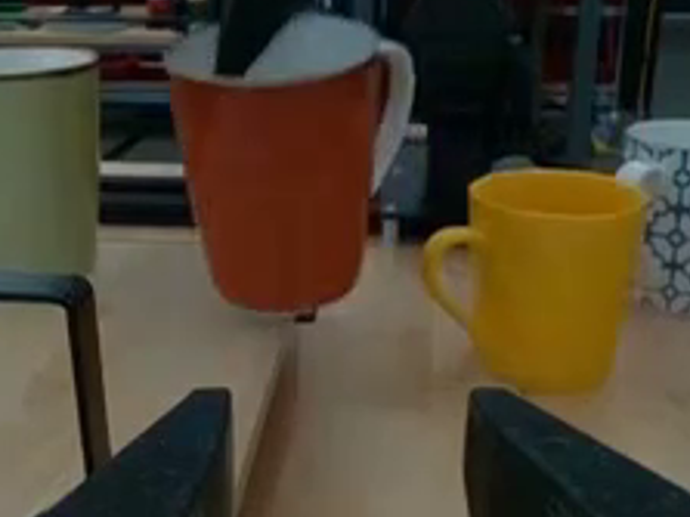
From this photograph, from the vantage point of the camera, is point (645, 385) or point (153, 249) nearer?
point (645, 385)

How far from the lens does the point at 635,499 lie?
0.263ft

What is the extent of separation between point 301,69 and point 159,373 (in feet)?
0.500

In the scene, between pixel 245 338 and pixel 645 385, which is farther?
pixel 645 385

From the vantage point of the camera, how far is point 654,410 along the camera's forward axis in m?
0.513

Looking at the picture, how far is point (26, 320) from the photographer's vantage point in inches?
19.61

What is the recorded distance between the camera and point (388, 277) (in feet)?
2.237

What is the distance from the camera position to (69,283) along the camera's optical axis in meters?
0.175

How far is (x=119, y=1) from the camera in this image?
9.886ft

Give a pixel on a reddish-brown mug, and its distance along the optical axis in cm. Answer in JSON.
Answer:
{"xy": [276, 171], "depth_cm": 42.7}

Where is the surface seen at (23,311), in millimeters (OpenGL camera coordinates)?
(-168, -27, -511)

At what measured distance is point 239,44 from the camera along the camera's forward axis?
462 mm

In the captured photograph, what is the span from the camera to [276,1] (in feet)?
1.495

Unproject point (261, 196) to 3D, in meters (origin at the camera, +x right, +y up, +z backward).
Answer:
(-0.037, 0.027, -0.433)

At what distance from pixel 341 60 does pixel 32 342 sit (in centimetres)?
19.8

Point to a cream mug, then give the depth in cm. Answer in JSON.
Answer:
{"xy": [13, 159], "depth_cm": 49.9}

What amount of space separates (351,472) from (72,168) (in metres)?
0.217

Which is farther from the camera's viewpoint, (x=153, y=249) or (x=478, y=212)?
(x=153, y=249)

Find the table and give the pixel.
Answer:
(301, 373)

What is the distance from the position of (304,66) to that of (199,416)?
14.91 inches
